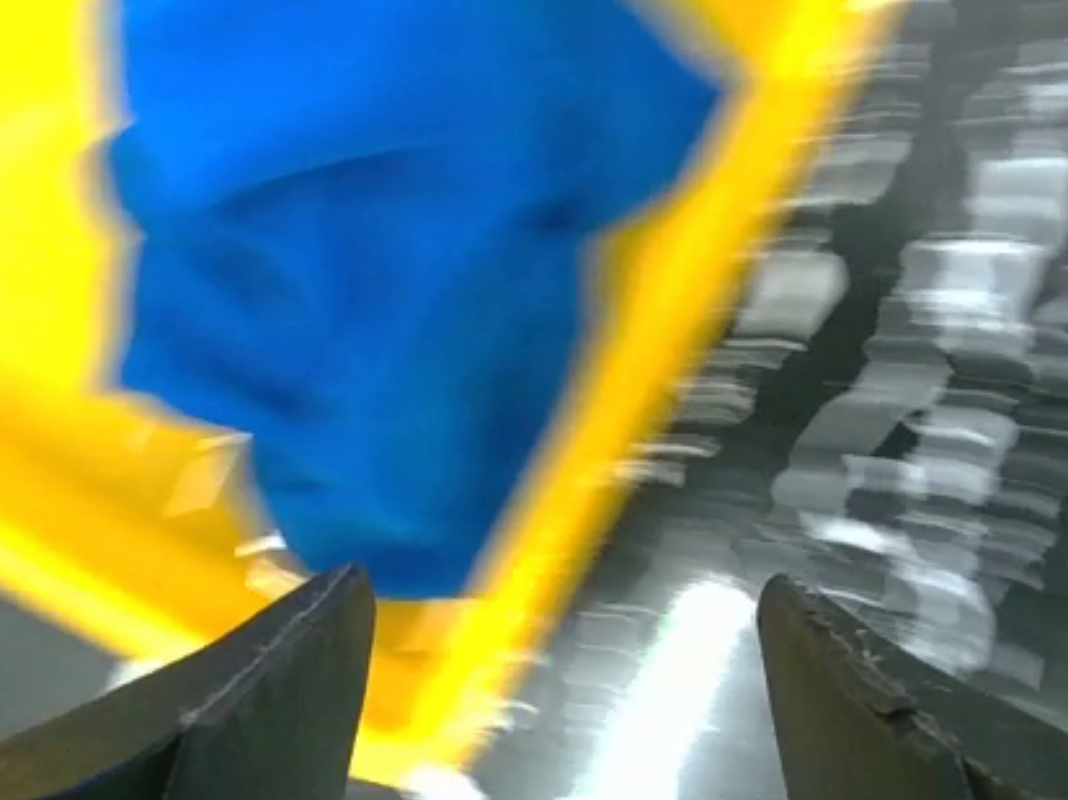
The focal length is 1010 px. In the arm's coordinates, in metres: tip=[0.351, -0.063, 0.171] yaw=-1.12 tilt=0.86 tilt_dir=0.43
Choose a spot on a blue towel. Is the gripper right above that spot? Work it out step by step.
Blue towel: pixel (395, 104)
Going straight down, the gripper lands at: (561, 549)
Offset right in the image: about -0.039 m
Offset up in the image: about 0.101 m
Image right, in the arm's axes = (cos(yaw), sin(yaw)) = (cos(-1.12), sin(-1.12)) = (0.436, -0.900)
Image up, in the arm's axes = (-sin(yaw), cos(yaw)) = (0.900, 0.436)
Move = offset right * image right + offset up * image up = -0.039 * (0.436, -0.900) + 0.101 * (0.900, 0.436) = (0.074, 0.079) m
Goal = tip + move = (0.351, -0.063) + (0.074, 0.079) = (0.425, 0.016) m
Length of the move = sqrt(0.074^2 + 0.079^2) = 0.108 m
Lined up (within 0.02 m)? 0.108 >= 0.02, so no
